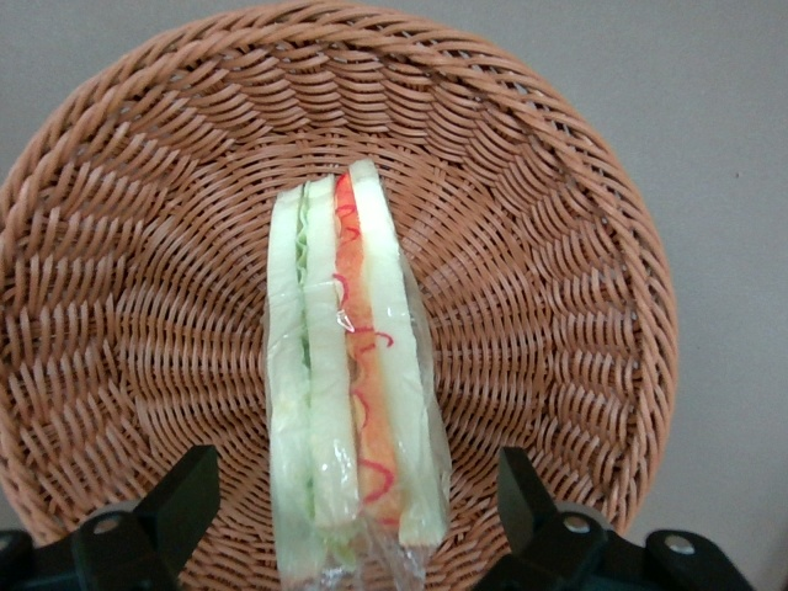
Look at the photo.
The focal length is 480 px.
So in this frame, is the basket at x=554, y=294 off to the right or the left of the gripper?
[1] right [2] left
[1] right
is the basket at x=554, y=294 closer to the camera than the sandwich at x=351, y=383 or farther? select one please
[1] closer [2] farther
[2] farther
With the basket at x=554, y=294 as the reference, is the sandwich at x=351, y=383 to its left or right in the image?
[1] right [2] left
[2] left
With the sandwich at x=351, y=383 as the reference, is the basket at x=554, y=294 down or up on screen?
[1] up [2] down
[1] up
